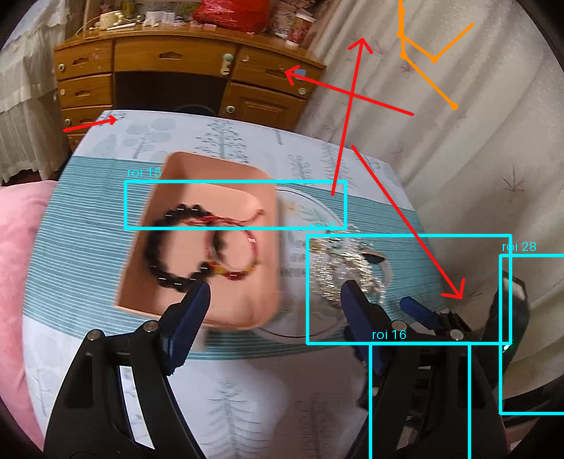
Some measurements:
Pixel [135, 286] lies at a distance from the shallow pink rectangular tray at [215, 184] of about 0.161 meters.
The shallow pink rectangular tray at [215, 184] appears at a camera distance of 0.270 meters.
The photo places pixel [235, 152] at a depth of 0.322 meters.
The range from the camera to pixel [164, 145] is 0.280 meters.
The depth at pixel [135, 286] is 0.161 meters.
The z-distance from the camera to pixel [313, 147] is 0.407 meters.
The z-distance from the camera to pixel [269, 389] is 0.167 meters.
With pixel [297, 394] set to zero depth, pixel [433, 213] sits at 0.223 meters.
